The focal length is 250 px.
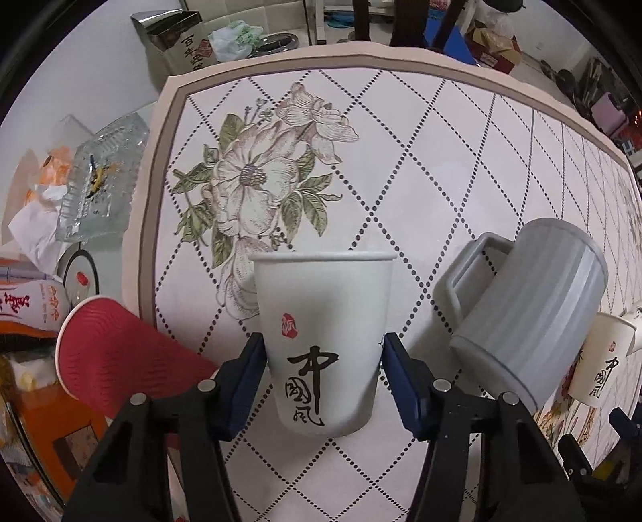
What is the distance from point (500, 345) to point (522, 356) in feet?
0.044

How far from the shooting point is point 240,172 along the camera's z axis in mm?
168

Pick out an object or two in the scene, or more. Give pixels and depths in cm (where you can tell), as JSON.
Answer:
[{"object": "glass dish", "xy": [100, 185]}, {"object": "red ribbed cup", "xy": [120, 353], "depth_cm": 9.9}, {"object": "grey mug", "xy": [529, 313], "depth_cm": 8.7}]

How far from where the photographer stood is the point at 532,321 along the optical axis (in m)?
0.084

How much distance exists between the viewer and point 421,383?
0.246 ft

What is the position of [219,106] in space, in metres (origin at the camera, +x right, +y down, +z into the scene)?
(-0.097, -0.154, 0.177)

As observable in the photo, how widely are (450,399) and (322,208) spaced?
13.7 centimetres

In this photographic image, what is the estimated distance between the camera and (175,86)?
18.4 cm

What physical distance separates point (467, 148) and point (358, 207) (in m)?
0.116

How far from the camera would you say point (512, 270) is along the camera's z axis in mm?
109

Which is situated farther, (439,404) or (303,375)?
(303,375)

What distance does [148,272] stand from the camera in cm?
16.4

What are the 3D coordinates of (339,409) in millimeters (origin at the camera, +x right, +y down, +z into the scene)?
(7, 59, 95)

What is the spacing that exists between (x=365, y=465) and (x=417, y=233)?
17.9 cm

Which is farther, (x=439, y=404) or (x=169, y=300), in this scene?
(x=169, y=300)

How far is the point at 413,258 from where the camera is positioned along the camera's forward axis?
158mm

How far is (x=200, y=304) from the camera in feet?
0.527

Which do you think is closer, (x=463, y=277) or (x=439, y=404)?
(x=439, y=404)
